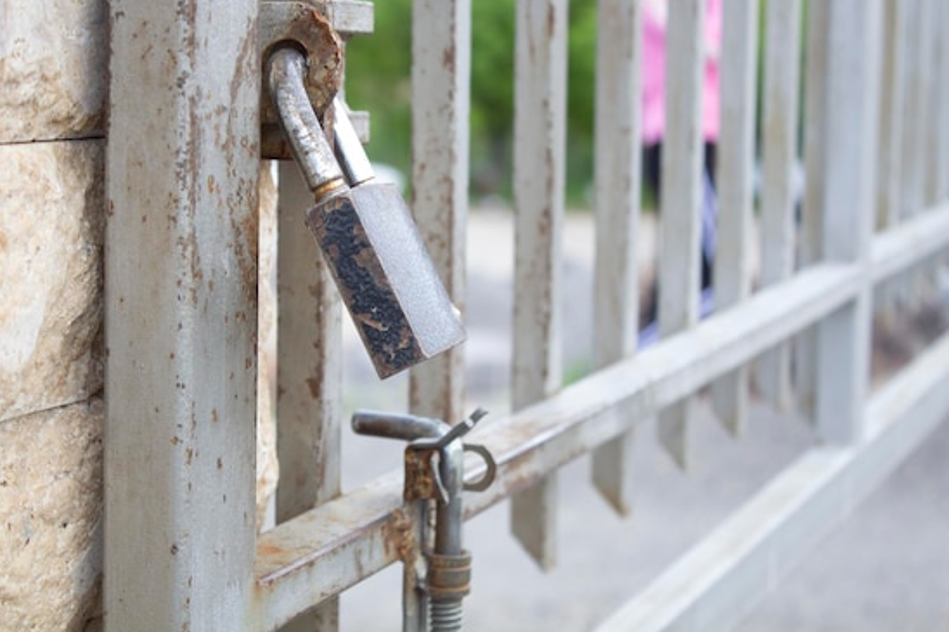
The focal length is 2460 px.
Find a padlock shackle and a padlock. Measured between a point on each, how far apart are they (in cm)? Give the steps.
Padlock shackle: at (302, 122), depth ≈ 72.8 cm
Padlock: at (364, 234), depth ≈ 69.6 cm
Gap across the image ≈ 3.9 cm
Depth gap = 72.8 - 69.6 = 3.2 cm
Straight-line distance = √(gap across the image² + depth gap²) = √(3.9² + 3.2²) = 5.0 cm
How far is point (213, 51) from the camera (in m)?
0.720
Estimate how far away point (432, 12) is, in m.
0.949
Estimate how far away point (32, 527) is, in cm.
71.9
